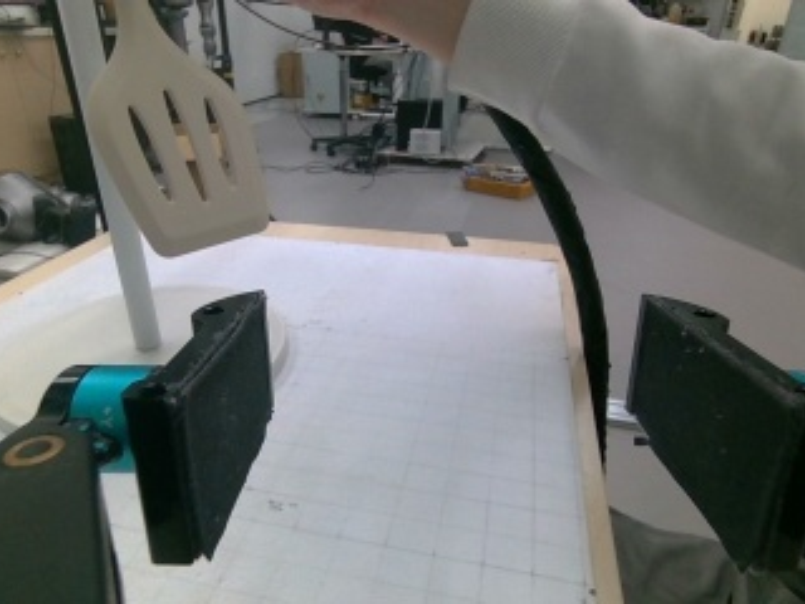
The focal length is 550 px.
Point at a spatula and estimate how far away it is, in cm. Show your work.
Location: (194, 200)
Edge pixels: (105, 163), (232, 90)
Span in pixels = sqrt((232 - 105)^2 + (163 - 90)^2) = 146 px
Actual span: about 7.4 cm
Depth = focal length * actual span / span in pixels = 550 * 7.4 / 146 = 27.9 cm
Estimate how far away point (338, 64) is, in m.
4.279
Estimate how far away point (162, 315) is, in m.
0.452
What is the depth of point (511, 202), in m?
2.928
